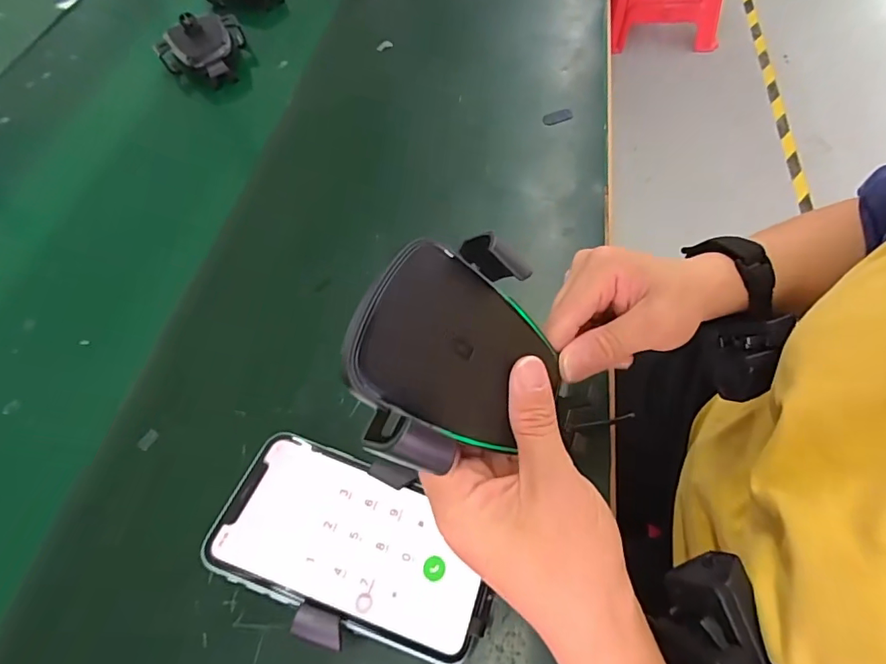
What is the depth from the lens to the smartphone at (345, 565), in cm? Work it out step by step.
Edge pixels: (227, 501), (487, 621)
Actual size parallel to the image plane: about 15.8 cm
Size in pixels = sqrt((487 - 227)^2 + (621 - 501)^2) = 286 px
Focal length: about 500 px
Depth = focal length * actual size / size in pixels = 500 * 15.8 / 286 = 27.6 cm
